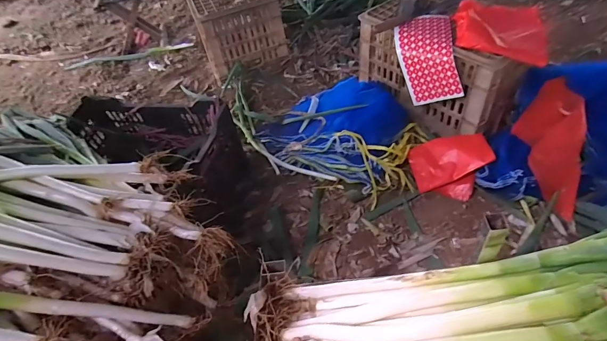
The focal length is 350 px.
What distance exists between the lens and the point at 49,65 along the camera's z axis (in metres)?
1.806

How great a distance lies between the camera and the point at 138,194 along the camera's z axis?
0.765 m

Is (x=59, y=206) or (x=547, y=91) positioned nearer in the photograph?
(x=59, y=206)

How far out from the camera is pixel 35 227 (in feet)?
2.105

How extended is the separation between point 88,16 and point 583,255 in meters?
2.547

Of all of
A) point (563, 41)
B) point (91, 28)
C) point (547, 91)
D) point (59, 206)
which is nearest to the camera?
point (59, 206)

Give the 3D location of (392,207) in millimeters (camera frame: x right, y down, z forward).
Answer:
(254, 105, 1008)

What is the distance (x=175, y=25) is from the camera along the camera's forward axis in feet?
6.280

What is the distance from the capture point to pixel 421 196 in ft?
3.266

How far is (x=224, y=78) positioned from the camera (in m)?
1.444

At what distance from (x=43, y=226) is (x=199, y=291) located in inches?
11.87

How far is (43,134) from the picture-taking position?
891mm

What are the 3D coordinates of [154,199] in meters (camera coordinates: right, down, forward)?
(-0.313, 0.061, 0.764)

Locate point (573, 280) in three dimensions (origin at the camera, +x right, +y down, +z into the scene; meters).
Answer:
(0.352, 0.142, 0.458)

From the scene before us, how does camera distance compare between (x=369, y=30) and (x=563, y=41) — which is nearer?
(x=369, y=30)

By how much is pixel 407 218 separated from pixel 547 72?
0.577 metres

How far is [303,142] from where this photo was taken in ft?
3.653

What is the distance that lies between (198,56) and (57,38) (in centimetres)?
96.8

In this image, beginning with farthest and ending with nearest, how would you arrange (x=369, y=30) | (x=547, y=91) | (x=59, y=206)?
1. (x=369, y=30)
2. (x=547, y=91)
3. (x=59, y=206)

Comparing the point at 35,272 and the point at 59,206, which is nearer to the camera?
the point at 35,272

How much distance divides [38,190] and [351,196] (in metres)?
0.735

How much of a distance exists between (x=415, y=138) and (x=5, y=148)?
3.406 feet

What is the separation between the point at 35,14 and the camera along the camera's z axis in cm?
218.1
